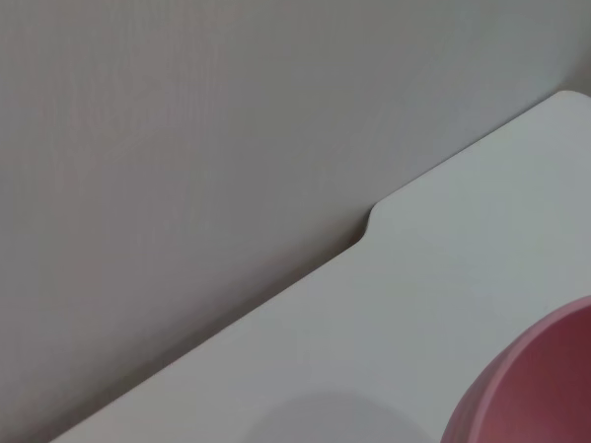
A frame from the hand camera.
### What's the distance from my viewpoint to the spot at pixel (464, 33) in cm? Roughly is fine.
50 cm

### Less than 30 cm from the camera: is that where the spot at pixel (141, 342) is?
No

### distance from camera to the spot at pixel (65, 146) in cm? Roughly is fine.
28 cm

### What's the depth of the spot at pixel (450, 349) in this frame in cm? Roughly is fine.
46 cm

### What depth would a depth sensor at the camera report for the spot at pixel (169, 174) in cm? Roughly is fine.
34 cm

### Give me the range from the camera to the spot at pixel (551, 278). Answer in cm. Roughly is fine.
53 cm

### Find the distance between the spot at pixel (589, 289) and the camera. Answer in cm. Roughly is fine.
53 cm

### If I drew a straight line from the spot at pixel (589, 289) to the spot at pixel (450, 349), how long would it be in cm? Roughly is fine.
15 cm

